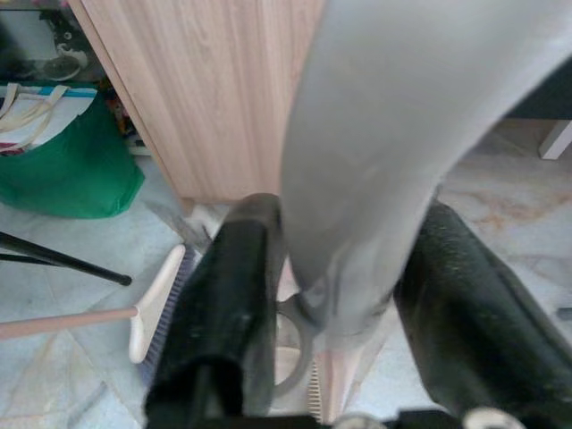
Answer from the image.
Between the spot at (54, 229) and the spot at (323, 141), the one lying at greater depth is the spot at (54, 229).
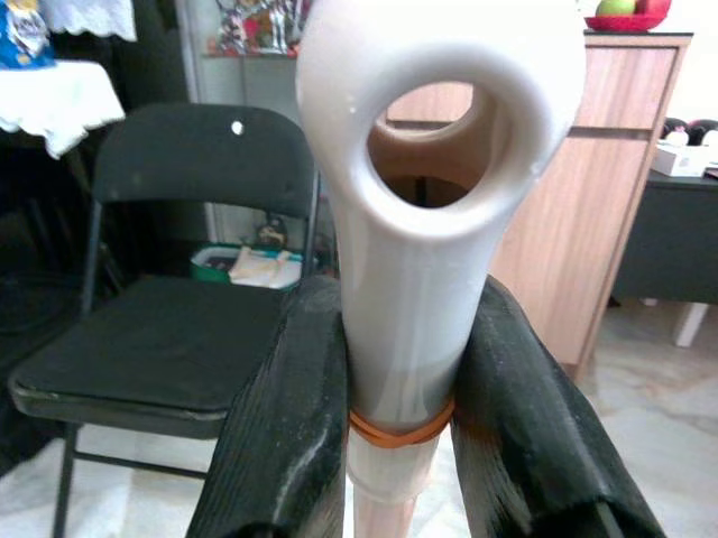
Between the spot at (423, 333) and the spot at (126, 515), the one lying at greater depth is the spot at (126, 515).
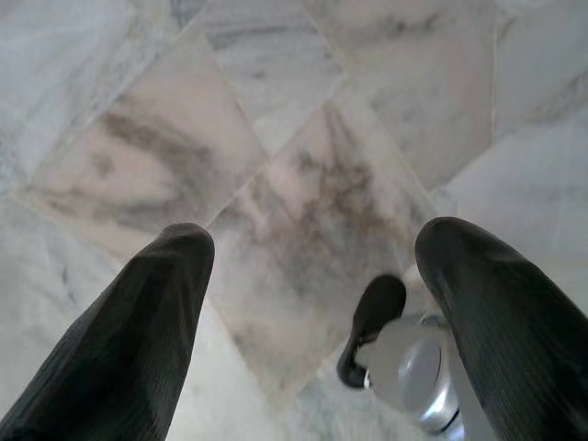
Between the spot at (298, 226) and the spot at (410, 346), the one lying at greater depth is the spot at (298, 226).
